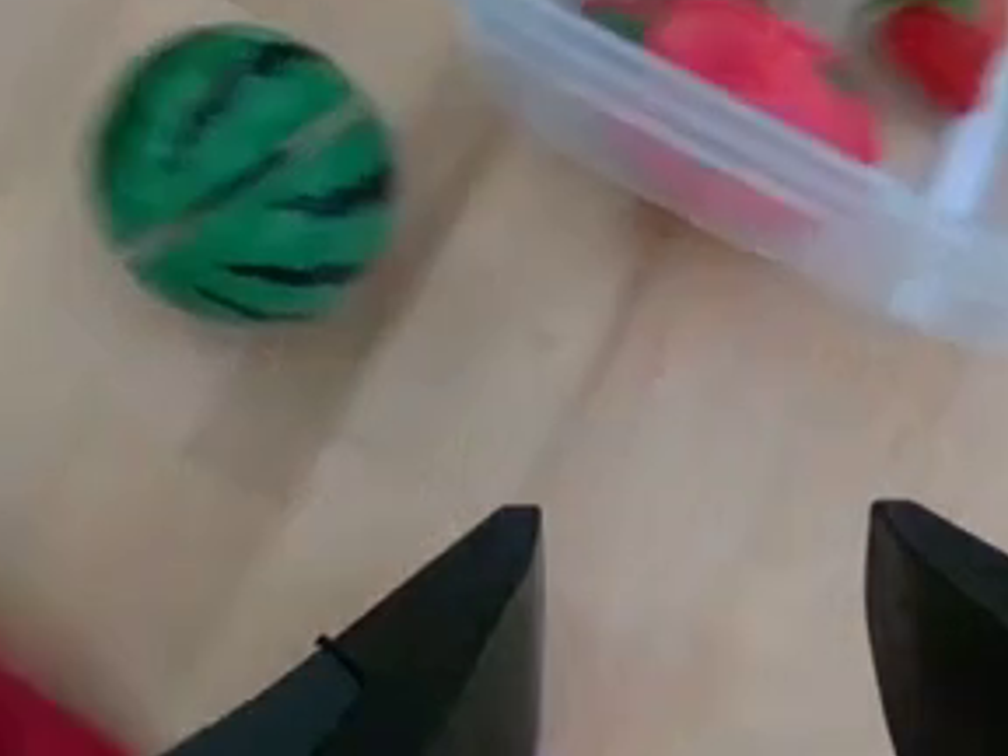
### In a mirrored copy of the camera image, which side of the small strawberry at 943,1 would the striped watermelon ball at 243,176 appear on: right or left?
right

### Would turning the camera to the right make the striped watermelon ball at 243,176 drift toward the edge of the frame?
yes

